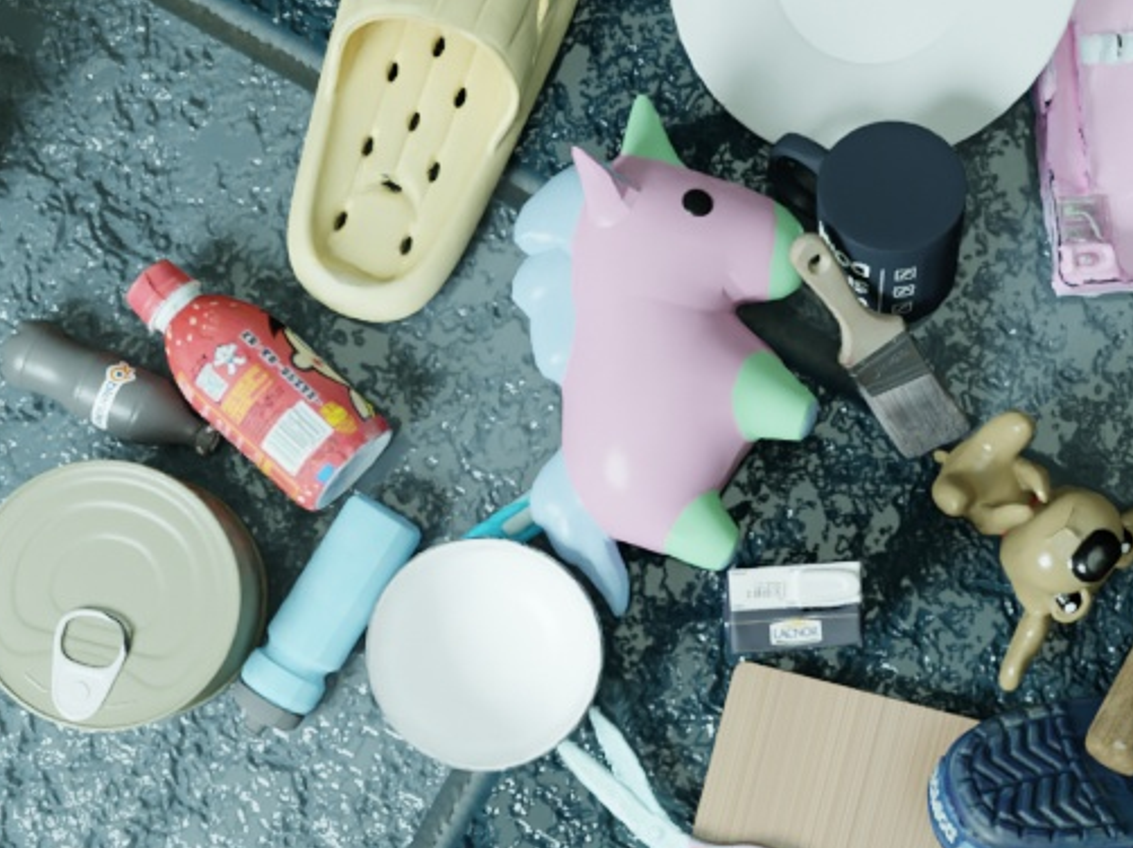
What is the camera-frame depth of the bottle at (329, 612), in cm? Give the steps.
Edges: (391, 509), (253, 728)
Physical size parallel to the image plane ≈ 12.8 cm
Size in pixels = √((391 − 253)² + (728 − 509)²) = 259 px
Focal length ≈ 2070 px
Depth = focal length × physical size / size in pixels = 2070 × 12.8 / 259 = 102.3 cm
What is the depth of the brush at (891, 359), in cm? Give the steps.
Edges: (800, 235), (942, 449)
Physical size parallel to the image plane ≈ 12.5 cm
Size in pixels = √((942 − 800)² + (449 − 235)²) = 257 px
Depth = focal length × physical size / size in pixels = 2070 × 12.5 / 257 = 100.7 cm
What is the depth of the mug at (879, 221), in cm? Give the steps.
Edges: (905, 121), (906, 322)
Physical size parallel to the image plane ≈ 9.8 cm
Size in pixels = √((906 − 905)² + (322 − 121)²) = 201 px
Depth = focal length × physical size / size in pixels = 2070 × 9.8 / 201 = 100.9 cm
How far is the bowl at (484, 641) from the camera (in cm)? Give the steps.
Edges: (365, 654), (603, 654)
Physical size parallel to the image plane ≈ 11.7 cm
Size in pixels = 603 − 365 = 238 px
Depth = focal length × physical size / size in pixels = 2070 × 11.7 / 238 = 101.8 cm
